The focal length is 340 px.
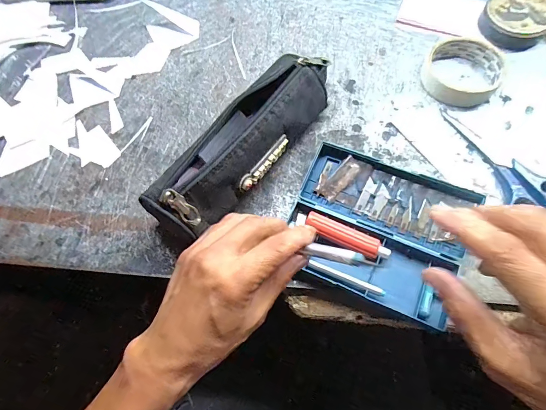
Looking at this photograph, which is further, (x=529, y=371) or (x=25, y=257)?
(x=25, y=257)

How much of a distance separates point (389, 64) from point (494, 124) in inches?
5.43

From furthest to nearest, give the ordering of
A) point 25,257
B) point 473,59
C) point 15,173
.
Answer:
1. point 473,59
2. point 15,173
3. point 25,257

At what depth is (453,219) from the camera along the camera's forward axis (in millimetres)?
212

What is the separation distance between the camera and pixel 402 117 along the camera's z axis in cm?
39.4

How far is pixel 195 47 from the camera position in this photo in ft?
1.447

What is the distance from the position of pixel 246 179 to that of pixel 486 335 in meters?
0.213

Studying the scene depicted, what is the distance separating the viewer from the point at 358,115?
1.307 ft

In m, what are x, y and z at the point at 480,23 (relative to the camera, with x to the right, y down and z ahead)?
(0.262, -0.229, 0.443)

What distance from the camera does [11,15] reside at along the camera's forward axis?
1.505ft

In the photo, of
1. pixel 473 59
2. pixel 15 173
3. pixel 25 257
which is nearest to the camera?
pixel 25 257

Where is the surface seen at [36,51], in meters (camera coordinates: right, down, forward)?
(-0.308, -0.200, 0.432)

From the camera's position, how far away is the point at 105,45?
0.445 meters

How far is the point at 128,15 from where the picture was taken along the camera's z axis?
46.6cm

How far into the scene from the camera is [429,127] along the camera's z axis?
0.386 m

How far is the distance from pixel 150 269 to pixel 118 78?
252 mm

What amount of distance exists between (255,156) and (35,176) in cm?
25.6

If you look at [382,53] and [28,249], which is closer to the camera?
[28,249]

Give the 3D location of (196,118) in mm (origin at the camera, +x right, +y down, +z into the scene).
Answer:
(-91, -103, 402)

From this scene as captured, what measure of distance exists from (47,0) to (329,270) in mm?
533

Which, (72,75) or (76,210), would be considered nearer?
(76,210)

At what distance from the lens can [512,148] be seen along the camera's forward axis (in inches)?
14.43

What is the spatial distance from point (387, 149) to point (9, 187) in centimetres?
41.8
